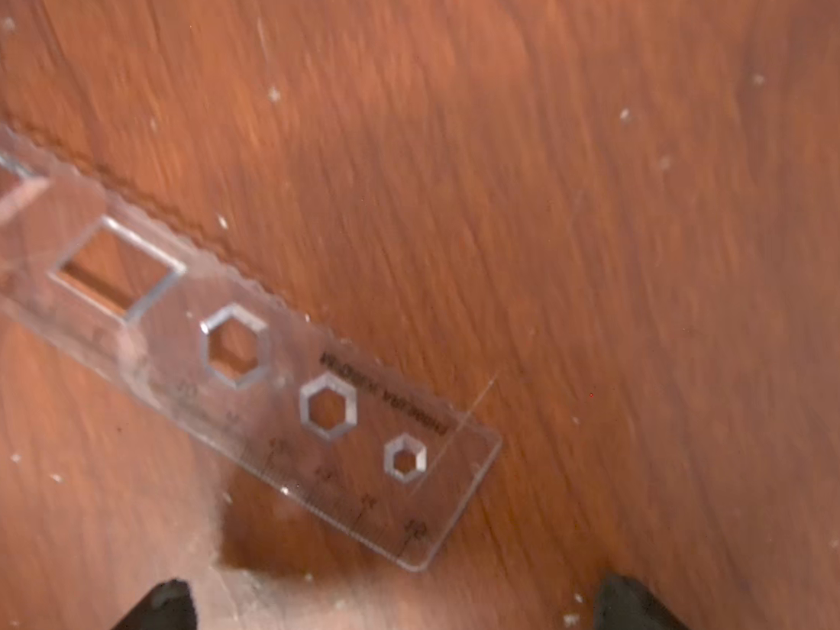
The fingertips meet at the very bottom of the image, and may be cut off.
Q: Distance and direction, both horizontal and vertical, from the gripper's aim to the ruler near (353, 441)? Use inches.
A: 0.4 inches to the left and 1.0 inches up
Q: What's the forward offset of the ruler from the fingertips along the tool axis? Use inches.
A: approx. 0.6 inches
